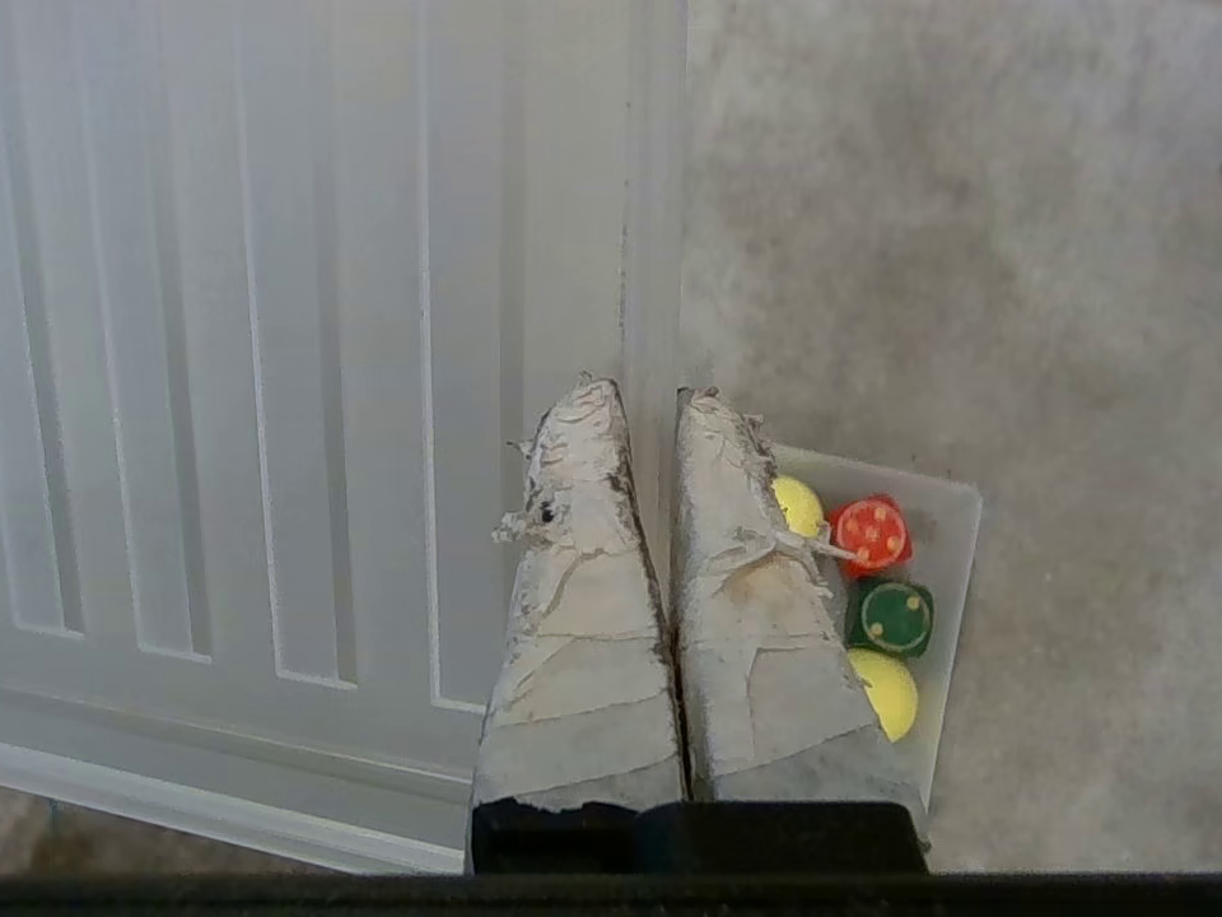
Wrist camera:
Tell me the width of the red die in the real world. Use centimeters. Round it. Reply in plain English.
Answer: Side to side, the width of the red die is about 5 centimeters.
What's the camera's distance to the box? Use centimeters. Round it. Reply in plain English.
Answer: The distance between the lens and the box is 55 centimeters.
